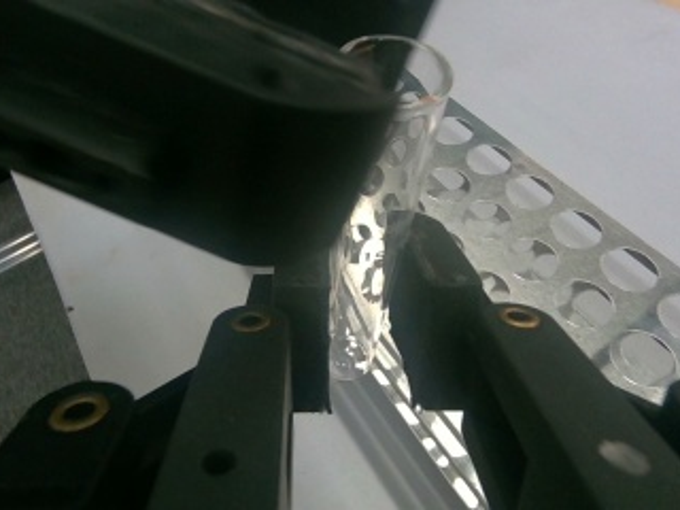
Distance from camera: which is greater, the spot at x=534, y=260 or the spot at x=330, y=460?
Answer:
The spot at x=330, y=460.
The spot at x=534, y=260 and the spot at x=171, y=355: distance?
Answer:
18.2cm.
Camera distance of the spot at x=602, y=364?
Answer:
14.7cm.
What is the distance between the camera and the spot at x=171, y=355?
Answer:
24.0cm.
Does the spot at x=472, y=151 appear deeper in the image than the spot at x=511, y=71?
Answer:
No.
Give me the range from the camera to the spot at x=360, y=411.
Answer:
21.7cm.
